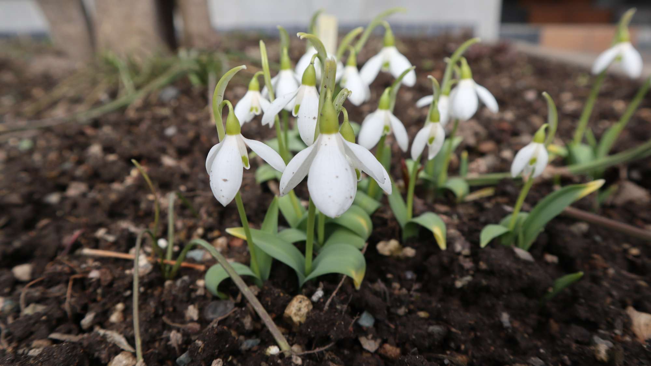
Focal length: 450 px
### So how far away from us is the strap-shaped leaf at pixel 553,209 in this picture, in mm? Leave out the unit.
190

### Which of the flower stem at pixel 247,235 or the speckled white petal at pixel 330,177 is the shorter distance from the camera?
speckled white petal

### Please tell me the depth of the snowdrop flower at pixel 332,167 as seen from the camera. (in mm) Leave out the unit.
115

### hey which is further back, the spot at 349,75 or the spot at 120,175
spot at 120,175

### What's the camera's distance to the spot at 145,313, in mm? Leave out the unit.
181

